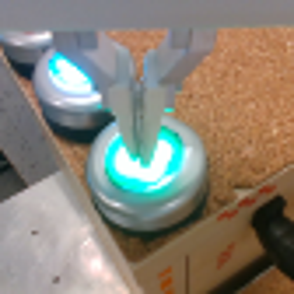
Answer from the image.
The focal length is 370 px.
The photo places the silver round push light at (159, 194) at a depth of 7.3 inches.
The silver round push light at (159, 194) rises 1.5 inches from the table.
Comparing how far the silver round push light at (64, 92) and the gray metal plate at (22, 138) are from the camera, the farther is the gray metal plate.
